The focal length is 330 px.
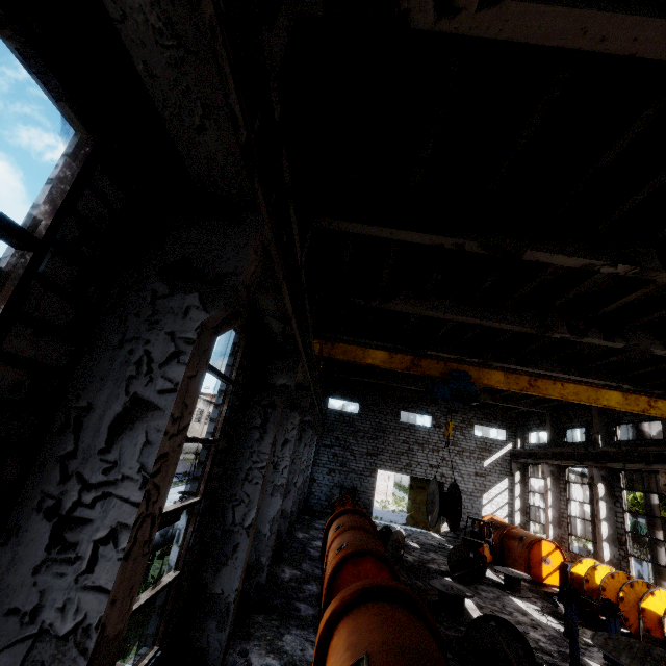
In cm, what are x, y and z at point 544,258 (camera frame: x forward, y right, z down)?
(846, 538, -189)

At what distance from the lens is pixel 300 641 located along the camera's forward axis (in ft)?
27.0

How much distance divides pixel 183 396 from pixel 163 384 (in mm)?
177

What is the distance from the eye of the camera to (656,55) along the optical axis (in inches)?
170

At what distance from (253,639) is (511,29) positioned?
12.6 meters

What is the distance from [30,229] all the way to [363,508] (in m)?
28.8

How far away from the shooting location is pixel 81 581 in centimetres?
206

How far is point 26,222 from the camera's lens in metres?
2.22

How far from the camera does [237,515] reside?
627cm

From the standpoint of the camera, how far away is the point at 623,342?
39.9ft

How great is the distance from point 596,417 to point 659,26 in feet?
71.6

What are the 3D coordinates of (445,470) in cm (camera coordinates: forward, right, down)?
(2755, 934, 1141)

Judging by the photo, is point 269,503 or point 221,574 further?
point 269,503

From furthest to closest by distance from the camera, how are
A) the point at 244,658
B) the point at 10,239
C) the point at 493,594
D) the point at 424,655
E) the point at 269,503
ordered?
1. the point at 493,594
2. the point at 269,503
3. the point at 244,658
4. the point at 424,655
5. the point at 10,239

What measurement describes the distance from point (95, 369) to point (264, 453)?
4.67 metres

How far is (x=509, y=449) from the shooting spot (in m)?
28.2

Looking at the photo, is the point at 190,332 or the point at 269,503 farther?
the point at 269,503

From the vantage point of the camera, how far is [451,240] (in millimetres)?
8469

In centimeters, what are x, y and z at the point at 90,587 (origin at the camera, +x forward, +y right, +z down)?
(205, -150, 157)

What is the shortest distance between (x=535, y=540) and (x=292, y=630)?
52.2ft

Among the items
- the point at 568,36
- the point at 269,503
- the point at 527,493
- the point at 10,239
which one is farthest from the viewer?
the point at 527,493

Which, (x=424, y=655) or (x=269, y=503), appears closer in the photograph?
(x=424, y=655)

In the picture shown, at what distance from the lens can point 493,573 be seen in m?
18.0
